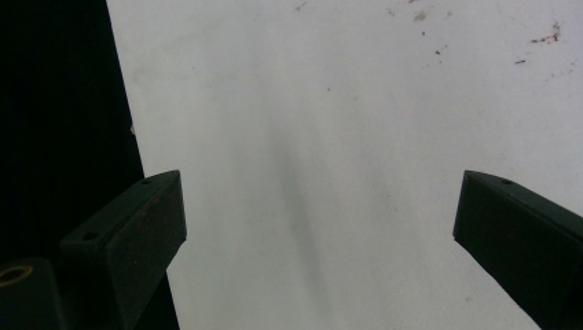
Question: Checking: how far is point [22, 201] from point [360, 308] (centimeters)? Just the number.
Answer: 26.7

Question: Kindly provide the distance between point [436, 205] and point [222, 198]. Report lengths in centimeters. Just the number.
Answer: 12.1

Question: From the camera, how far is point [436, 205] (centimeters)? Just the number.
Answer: 15.9

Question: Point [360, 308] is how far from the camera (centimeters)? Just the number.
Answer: 16.3

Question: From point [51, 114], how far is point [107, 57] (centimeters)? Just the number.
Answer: 6.7

